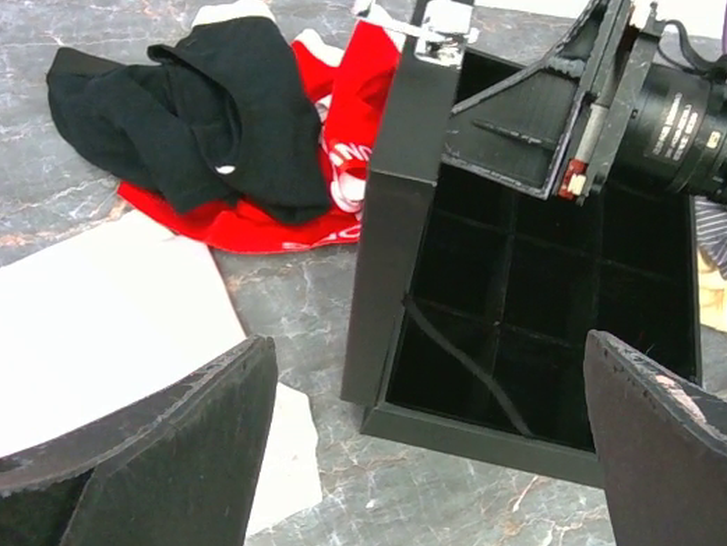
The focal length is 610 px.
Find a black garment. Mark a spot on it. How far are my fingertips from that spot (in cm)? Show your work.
Where the fingertips would meet: pixel (428, 348), depth ≈ 14.9 cm
Black garment: pixel (198, 124), depth ≈ 47.8 cm
Forward = object depth - fingertip depth = 47.8 - 14.9 = 32.9 cm
Right of the fingertips ≈ -18.7 cm
Down from the fingertips ≈ -13.6 cm
Distance = sqrt(forward^2 + right^2 + down^2) = sqrt(32.9^2 + (-18.7)^2 + (-13.6)^2) = 40.2 cm
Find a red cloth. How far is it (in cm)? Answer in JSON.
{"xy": [350, 85], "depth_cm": 51.0}
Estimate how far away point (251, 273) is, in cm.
48.9
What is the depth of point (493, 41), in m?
0.68
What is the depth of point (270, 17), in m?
0.56
